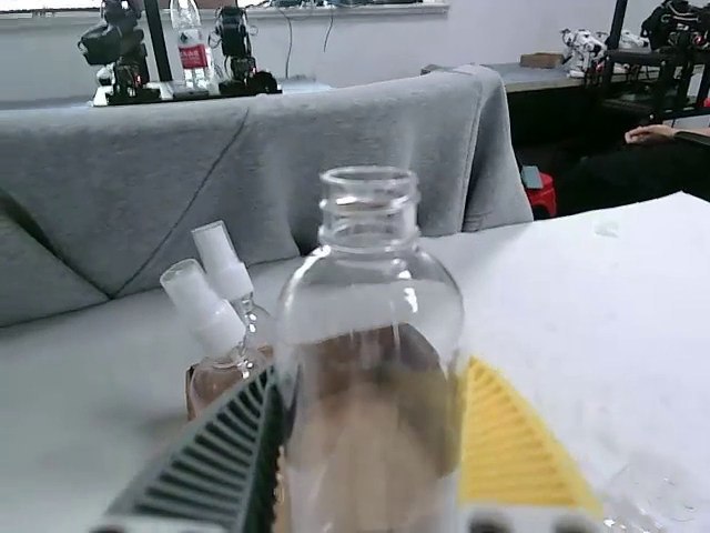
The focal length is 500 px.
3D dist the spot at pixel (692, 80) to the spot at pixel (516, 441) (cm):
184
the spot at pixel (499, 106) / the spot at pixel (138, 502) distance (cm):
44
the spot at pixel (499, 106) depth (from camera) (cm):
45
